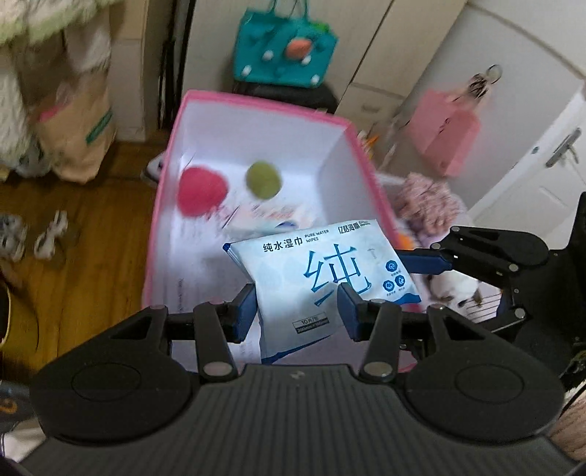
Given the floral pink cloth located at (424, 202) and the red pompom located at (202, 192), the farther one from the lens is the floral pink cloth.
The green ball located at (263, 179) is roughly 5 centimeters across.
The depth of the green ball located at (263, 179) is 33 centimeters.
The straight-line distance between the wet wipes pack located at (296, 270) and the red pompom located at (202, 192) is 16 centimeters.
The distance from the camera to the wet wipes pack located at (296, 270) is 17 centimeters.
